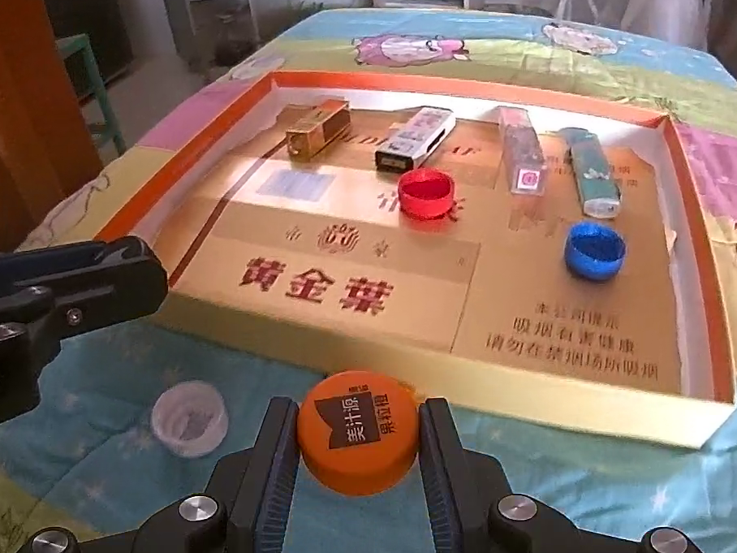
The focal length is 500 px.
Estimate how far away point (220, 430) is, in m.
0.18
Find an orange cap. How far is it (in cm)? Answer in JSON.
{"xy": [358, 442], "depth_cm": 11.2}
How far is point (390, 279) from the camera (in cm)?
23.7
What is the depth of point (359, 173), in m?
0.29
